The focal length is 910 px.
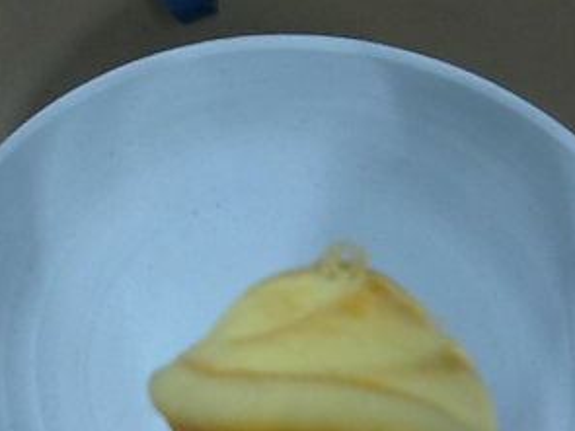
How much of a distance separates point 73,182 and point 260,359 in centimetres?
12.3

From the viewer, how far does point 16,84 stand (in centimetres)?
23.0

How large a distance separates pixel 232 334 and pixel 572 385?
0.140 m

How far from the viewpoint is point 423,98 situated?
0.217 meters

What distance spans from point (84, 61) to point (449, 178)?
0.096m

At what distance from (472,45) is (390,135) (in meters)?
0.029

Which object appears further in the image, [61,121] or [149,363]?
[149,363]

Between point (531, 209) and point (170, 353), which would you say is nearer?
point (531, 209)

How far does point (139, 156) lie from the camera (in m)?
0.226

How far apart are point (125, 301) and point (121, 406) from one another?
3.2cm

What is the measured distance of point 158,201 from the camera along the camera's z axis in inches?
9.15

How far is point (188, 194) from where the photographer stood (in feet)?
0.760

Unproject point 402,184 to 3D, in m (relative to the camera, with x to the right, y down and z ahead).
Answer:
(0.029, -0.008, 0.227)

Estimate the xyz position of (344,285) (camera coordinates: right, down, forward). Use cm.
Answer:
(0.8, 0.9, 12.3)

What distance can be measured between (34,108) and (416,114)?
0.098m

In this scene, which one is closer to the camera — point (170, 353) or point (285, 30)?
point (285, 30)

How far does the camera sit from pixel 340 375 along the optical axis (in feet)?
0.374

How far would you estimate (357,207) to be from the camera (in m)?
0.230

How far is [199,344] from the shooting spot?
126mm

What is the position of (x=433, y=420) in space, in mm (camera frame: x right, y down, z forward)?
(18, 25, 113)

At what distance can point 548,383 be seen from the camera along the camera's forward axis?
23.8 centimetres
